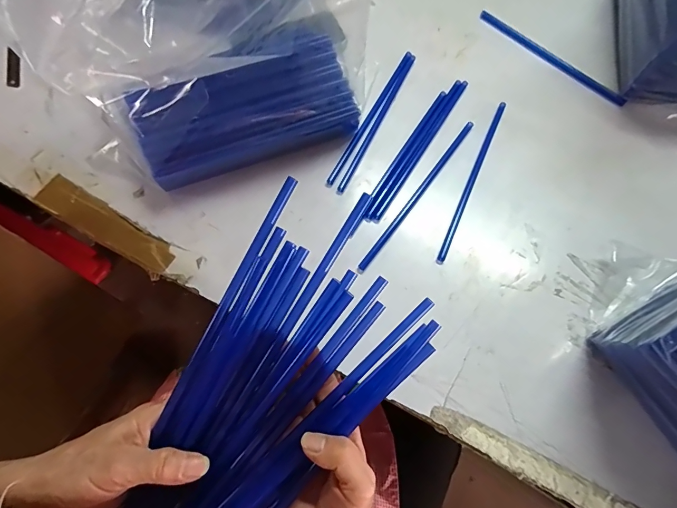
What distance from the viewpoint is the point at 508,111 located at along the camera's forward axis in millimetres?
504

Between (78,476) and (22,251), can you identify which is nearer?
(78,476)

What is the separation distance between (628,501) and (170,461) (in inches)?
14.79

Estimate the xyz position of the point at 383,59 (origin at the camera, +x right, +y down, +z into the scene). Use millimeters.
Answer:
(64, -279, 549)

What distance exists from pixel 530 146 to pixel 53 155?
1.970ft

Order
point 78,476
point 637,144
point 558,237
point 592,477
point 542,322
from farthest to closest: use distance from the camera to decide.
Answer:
point 637,144, point 558,237, point 542,322, point 592,477, point 78,476

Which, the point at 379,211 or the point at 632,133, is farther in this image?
the point at 632,133

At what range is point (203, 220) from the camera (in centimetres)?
45.0

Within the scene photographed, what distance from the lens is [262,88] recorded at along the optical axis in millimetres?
444

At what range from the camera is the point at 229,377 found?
0.285 m

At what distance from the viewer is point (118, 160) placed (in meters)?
0.476

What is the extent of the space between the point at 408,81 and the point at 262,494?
20.05 inches

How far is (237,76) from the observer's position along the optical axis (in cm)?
43.3

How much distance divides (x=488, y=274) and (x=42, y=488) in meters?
0.411

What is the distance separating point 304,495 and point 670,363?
27.6 cm

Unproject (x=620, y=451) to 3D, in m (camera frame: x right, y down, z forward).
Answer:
(0.249, 0.174, 0.339)

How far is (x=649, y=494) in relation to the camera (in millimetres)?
330

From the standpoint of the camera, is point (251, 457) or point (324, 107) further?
point (324, 107)

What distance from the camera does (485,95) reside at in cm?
51.7

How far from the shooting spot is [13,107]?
1.710 feet

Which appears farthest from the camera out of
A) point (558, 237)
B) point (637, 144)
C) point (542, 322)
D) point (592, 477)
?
point (637, 144)

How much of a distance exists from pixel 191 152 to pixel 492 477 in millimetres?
1064

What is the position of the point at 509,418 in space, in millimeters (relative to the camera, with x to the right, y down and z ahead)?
(158, 152, 354)
